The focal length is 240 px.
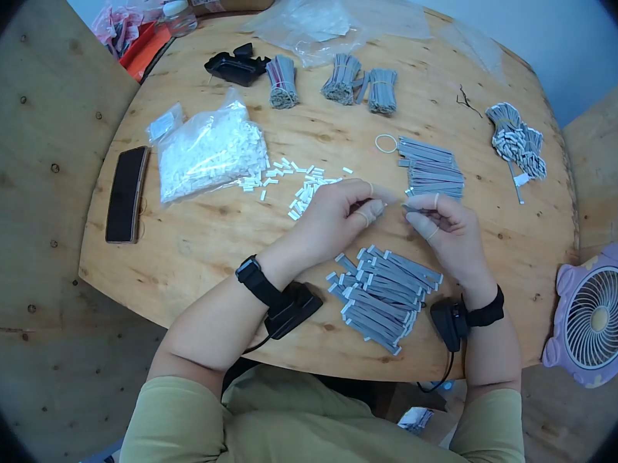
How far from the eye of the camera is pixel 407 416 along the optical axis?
72.5 cm

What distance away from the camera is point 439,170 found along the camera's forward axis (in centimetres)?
29.4

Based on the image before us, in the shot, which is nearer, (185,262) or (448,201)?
(448,201)

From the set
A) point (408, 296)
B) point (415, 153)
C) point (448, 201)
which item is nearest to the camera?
point (448, 201)

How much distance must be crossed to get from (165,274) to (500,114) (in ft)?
2.08

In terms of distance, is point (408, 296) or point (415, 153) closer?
point (408, 296)

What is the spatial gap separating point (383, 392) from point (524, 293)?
15.95 inches

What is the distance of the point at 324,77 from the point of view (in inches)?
13.47

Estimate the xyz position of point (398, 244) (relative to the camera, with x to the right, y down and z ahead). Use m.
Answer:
(0.117, 0.017, 0.294)

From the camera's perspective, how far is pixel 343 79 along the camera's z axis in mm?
290

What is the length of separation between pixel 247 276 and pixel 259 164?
0.16 m

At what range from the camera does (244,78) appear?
13.20 inches

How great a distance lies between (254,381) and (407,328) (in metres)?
0.25

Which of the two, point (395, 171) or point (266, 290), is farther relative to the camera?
point (395, 171)

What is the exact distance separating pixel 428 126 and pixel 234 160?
0.30 metres

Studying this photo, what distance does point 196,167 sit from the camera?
27.7 cm

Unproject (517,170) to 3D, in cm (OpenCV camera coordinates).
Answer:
(40.0, -11.4, 31.1)

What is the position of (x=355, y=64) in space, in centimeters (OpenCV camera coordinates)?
(7.5, -27.1, 30.9)

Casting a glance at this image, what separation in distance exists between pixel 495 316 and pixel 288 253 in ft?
0.82

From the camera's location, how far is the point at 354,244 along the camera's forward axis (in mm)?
297

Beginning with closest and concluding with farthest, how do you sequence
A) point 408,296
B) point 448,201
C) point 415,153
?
point 448,201
point 408,296
point 415,153

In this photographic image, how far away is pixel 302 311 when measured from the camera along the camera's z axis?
10.07 inches

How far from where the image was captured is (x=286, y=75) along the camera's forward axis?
0.983ft
